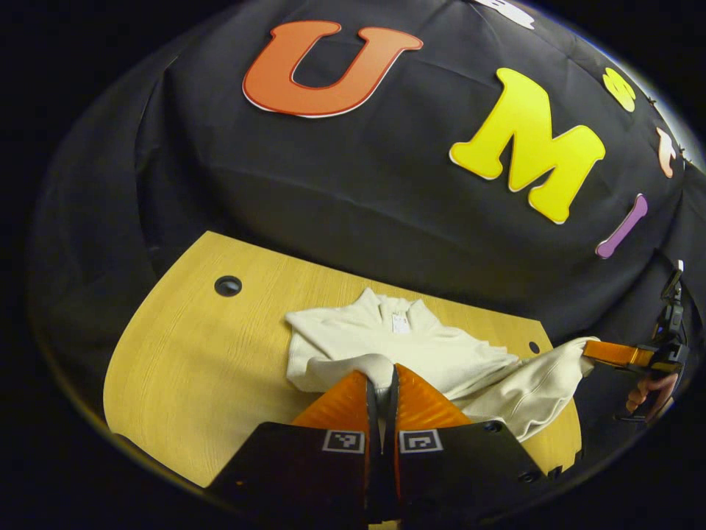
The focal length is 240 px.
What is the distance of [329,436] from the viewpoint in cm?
6.5

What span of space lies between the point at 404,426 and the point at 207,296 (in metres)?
0.442

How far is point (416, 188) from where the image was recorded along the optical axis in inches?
16.39

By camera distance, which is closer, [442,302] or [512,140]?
[512,140]

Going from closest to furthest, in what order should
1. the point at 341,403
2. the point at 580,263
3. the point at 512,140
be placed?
the point at 341,403
the point at 512,140
the point at 580,263

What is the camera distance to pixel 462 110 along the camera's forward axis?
0.299 meters

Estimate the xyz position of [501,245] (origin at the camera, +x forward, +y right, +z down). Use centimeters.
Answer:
(45.1, 33.0, -5.2)

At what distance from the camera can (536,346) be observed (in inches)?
20.12

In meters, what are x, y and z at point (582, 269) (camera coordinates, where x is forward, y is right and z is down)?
(0.441, 0.661, 0.009)

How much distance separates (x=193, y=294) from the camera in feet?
1.260

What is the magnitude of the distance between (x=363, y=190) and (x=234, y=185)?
283 millimetres

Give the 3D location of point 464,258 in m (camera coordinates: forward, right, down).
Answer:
(0.492, 0.252, -0.019)

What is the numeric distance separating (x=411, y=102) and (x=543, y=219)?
39.8 centimetres

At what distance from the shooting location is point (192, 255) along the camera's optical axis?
0.450 m

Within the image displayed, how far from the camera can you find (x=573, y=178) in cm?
30.8

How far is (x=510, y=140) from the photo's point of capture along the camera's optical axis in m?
0.313

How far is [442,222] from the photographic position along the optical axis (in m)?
0.456

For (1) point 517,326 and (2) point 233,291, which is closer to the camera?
(2) point 233,291

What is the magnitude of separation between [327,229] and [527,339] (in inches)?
26.14

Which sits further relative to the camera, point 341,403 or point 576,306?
point 576,306

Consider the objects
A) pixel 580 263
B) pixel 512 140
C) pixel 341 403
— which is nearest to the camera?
pixel 341 403

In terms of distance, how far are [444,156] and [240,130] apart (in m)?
0.406

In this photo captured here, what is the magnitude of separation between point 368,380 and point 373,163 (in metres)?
0.401
